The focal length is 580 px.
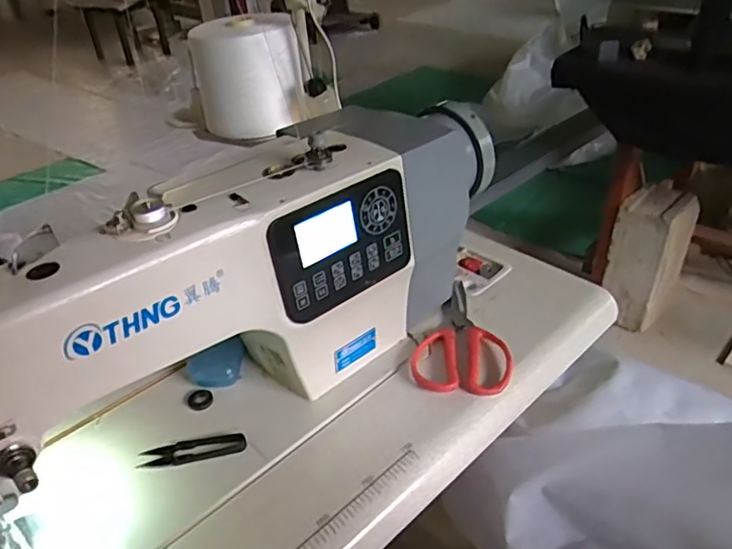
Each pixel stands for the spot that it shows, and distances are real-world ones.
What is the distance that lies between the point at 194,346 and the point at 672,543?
629mm

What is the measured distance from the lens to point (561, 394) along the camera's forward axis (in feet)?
2.97

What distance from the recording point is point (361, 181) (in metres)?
0.51

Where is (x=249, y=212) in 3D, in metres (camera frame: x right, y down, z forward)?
(-0.093, -0.049, 0.458)

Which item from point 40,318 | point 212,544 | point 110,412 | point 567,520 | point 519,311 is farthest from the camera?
point 567,520

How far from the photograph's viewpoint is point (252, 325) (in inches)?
19.17

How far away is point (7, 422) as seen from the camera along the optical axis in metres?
0.38

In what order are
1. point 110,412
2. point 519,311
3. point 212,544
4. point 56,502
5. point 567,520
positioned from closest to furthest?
point 212,544 < point 56,502 < point 110,412 < point 519,311 < point 567,520

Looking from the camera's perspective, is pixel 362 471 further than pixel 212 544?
Yes

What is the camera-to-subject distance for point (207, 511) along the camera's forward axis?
1.621ft

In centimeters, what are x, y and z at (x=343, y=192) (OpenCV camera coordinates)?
(-2.0, -7.2, 49.9)

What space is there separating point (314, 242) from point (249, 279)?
2.55 inches

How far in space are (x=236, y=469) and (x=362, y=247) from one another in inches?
9.28

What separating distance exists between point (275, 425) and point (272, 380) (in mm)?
68

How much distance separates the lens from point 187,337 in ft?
1.48

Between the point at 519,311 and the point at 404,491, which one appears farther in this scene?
the point at 519,311

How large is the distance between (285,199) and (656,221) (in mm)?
1367

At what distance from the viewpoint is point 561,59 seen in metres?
1.59

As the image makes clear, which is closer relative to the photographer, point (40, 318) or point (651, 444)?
point (40, 318)

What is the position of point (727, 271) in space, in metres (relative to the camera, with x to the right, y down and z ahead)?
(1.188, -0.010, 1.891)

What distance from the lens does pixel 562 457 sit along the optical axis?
0.78 metres

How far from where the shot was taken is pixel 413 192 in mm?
631

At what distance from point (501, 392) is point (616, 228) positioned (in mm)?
1259
